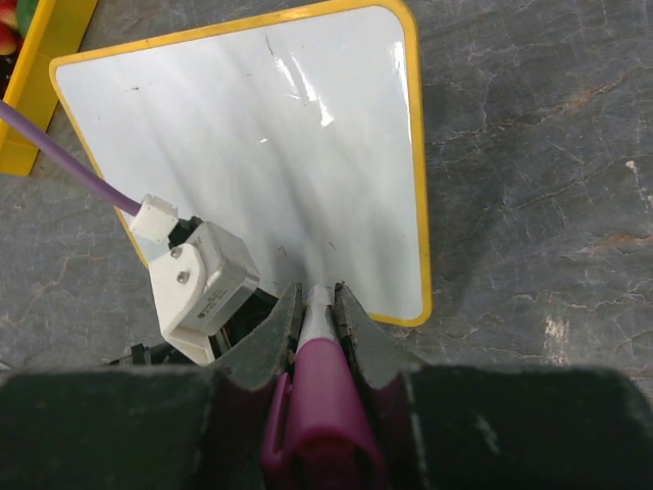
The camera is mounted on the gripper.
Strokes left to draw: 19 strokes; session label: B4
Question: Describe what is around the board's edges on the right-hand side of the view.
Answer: A dark grey, stone-like surface extends to the right of the board.

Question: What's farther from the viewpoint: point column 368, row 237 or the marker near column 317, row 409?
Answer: Point column 368, row 237

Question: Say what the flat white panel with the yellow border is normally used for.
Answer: Writing and drawing

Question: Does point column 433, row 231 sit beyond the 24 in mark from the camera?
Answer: Nope

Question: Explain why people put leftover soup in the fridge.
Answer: Keeping it cold slows the growth of bacteria, so it stays safe to eat for longer.

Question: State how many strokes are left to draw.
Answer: 19 strokes

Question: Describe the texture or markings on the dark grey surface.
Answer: Thin, irregular cracks and veins

